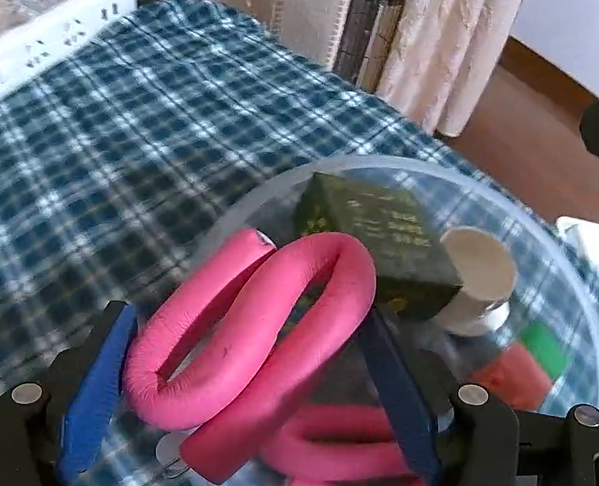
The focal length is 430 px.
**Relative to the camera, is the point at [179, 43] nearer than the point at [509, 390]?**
No.

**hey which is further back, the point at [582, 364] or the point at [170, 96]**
The point at [170, 96].

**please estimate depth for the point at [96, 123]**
26.0 cm.

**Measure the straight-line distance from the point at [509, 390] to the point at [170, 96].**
28.5 cm.

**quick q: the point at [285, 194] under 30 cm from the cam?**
Yes.

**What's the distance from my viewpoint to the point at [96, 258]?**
20.4 cm.

